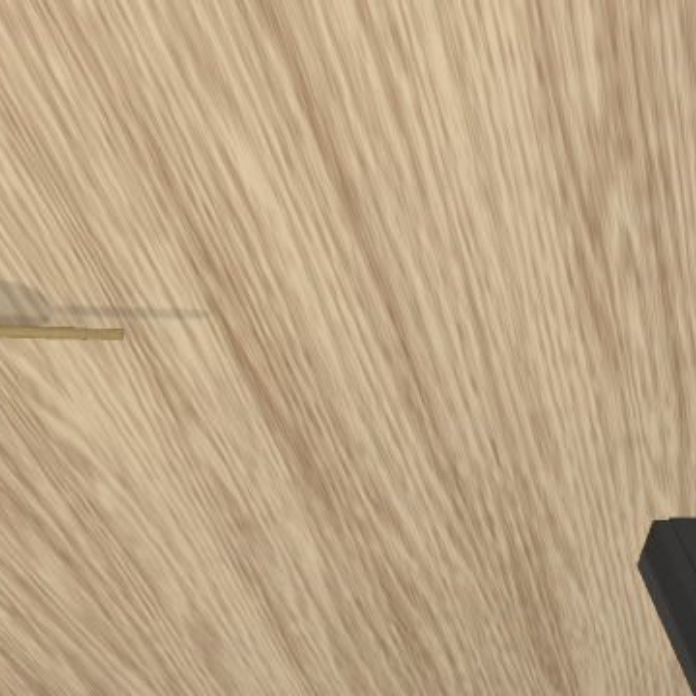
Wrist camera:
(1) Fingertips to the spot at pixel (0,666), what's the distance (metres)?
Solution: 0.277 metres
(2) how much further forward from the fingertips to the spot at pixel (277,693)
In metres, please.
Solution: 0.126 metres
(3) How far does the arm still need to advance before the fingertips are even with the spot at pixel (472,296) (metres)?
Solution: 0.129 metres
